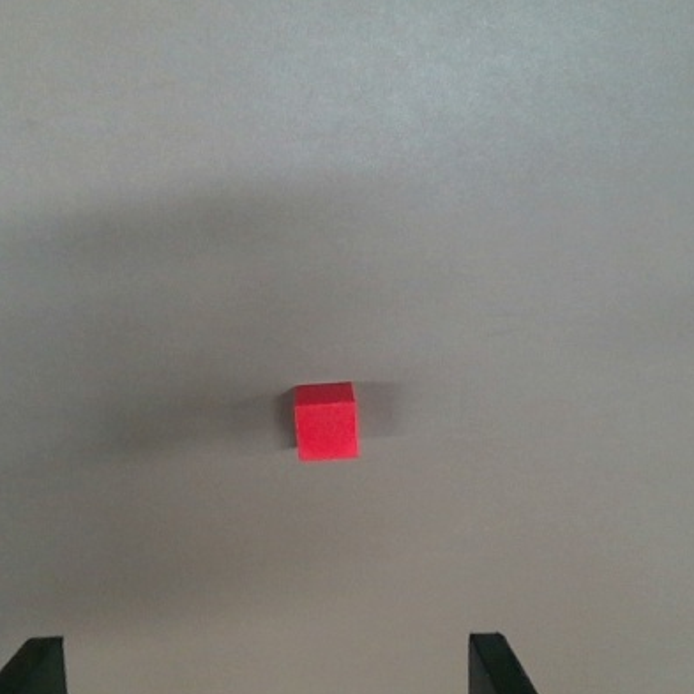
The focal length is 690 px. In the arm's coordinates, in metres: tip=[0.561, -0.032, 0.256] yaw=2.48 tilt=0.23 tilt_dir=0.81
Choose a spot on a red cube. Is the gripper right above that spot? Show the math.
Red cube: pixel (322, 407)
Going straight down, the gripper lands at: (300, 346)
Gap right in the image ≈ 0.013 m
Gap up in the image ≈ -0.027 m
Image right, in the arm's axes = (cos(yaw), sin(yaw)) = (cos(2.48), sin(2.48)) = (-0.789, 0.614)
Image up, in the arm's axes = (-sin(yaw), cos(yaw)) = (-0.614, -0.789)
Move = gap right * image right + gap up * image up = 0.013 * (-0.789, 0.614) + (-0.027) * (-0.614, -0.789) = (0.006, 0.029) m
Target = tip + move = (0.561, -0.032) + (0.006, 0.029) = (0.567, -0.003) m
Length of the move = sqrt(0.006^2 + 0.029^2) = 0.030 m
Lined up (within 0.02 m)? 0.030 >= 0.02, so no
